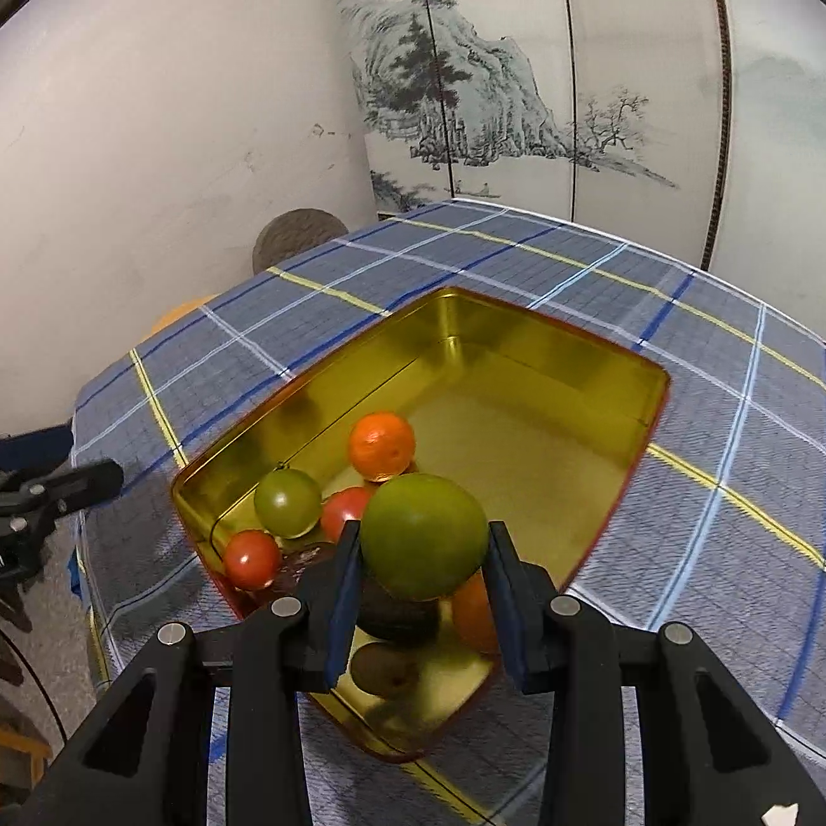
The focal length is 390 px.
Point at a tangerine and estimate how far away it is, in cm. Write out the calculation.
Position in the image: (381, 445)
Edge pixels: (348, 457), (414, 435)
Size in the image = sqrt((414 - 348)^2 + (457 - 435)^2) = 70 px
Actual size ≈ 3.7 cm
Depth = focal length * actual size / size in the image = 390 * 3.7 / 70 = 20.6 cm
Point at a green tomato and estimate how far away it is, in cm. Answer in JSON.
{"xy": [422, 537], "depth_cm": 9.7}
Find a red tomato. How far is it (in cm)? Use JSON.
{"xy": [251, 558], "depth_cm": 16.6}
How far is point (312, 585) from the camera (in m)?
0.085
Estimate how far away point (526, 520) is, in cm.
19.6
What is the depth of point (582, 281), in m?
0.366
